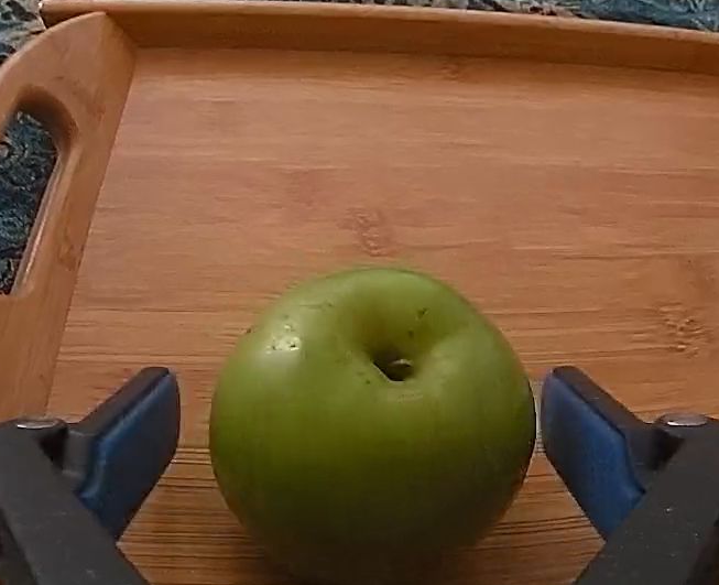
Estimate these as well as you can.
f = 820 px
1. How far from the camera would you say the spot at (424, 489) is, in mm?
128 mm
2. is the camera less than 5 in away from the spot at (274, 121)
nope
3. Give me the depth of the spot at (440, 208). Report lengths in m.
0.252 m
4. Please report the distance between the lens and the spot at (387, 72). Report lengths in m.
0.313 m
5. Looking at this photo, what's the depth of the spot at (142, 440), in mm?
125 mm
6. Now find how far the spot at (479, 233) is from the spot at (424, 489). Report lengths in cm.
12.9 cm
